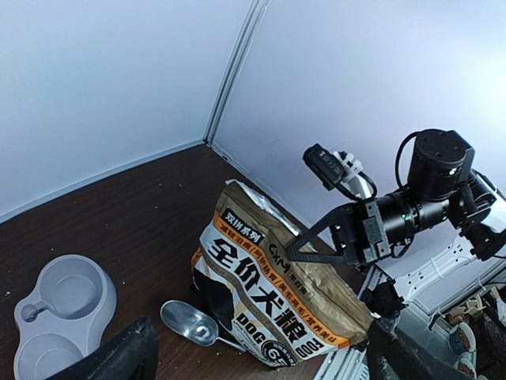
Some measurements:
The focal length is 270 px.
* **sideways alignment to the scoop:** Left 13.5 cm
* **sideways alignment to the bag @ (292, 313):** Right 3.8 cm
* **forward gripper travel left to the scoop:** 23.5 cm
* **camera range to the bag:** 30.8 cm
